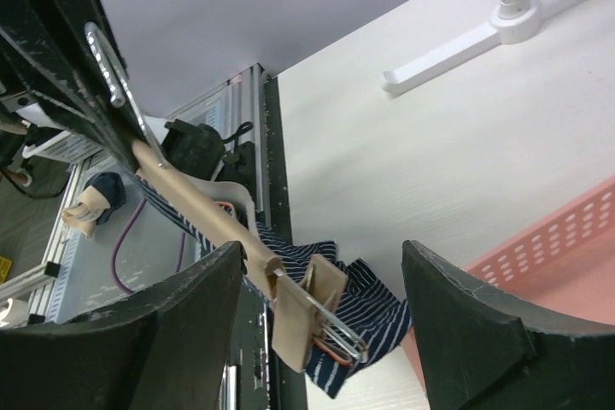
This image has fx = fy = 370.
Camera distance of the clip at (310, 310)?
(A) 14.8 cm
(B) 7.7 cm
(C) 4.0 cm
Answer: (A)
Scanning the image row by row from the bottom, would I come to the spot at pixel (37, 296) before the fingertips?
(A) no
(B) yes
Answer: (B)
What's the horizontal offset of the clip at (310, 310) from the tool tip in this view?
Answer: left: 0.4 cm
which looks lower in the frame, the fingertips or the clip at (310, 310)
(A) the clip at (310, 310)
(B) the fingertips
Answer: (A)
